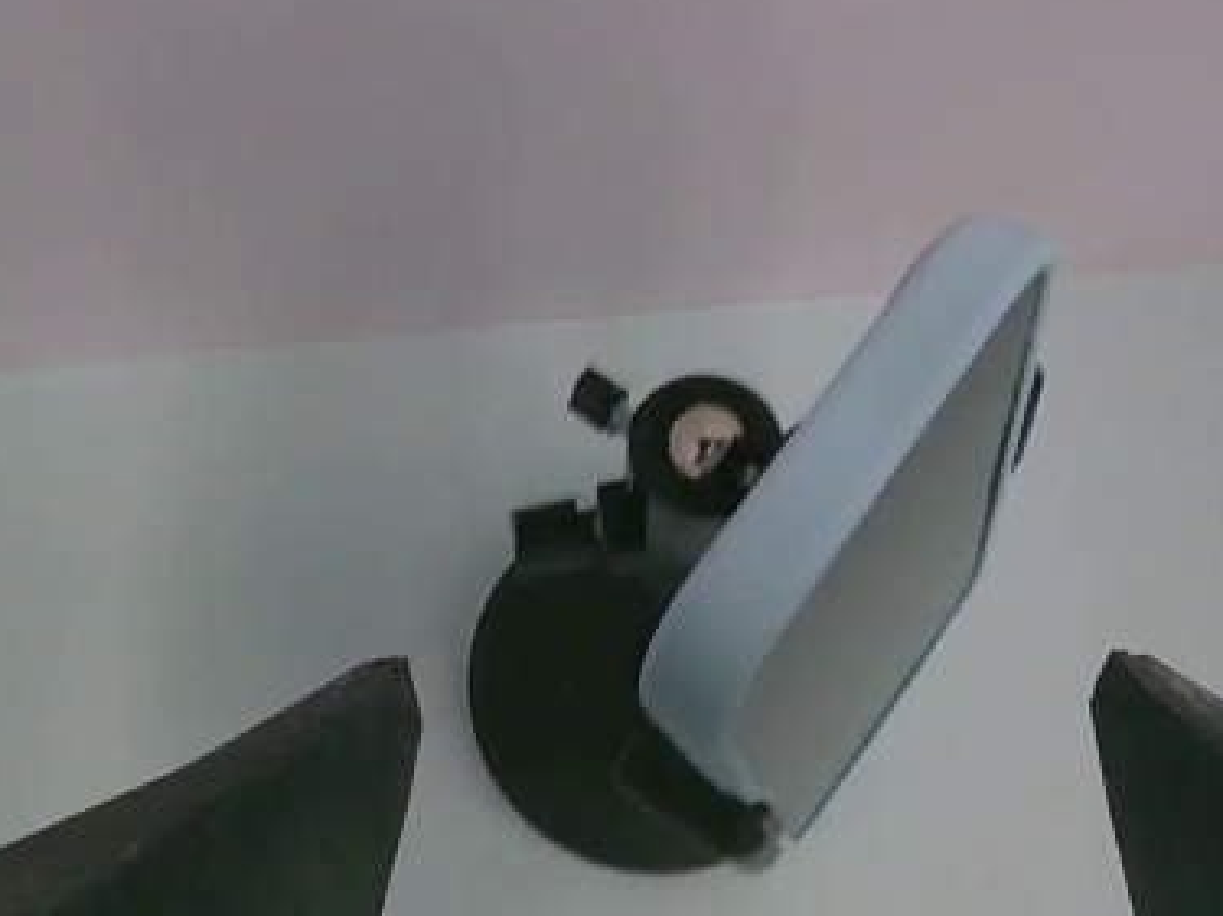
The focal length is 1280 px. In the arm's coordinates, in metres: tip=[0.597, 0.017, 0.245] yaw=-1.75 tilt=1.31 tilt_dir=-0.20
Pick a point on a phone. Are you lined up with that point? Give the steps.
Phone: pixel (862, 532)
Going straight down, the gripper lands at: (758, 660)
Error right in the picture ≈ 0.012 m
Error up in the picture ≈ 0.013 m
Picture right, in the arm's axes = (cos(yaw), sin(yaw)) = (cos(-1.75), sin(-1.75)) = (-0.178, -0.984)
Picture up, in the arm's axes = (-sin(yaw), cos(yaw)) = (0.984, -0.178)
Move = error right × picture right + error up × picture up = 0.012 × (-0.178, -0.984) + 0.013 × (0.984, -0.178) = (0.011, -0.014) m
Goal = tip + move = (0.597, 0.017) + (0.011, -0.014) = (0.608, 0.003) m
Length of the move = √(0.011² + (-0.014)²) = 0.018 m
Lined up (within 0.02 m)? 0.018 < 0.02, so yes
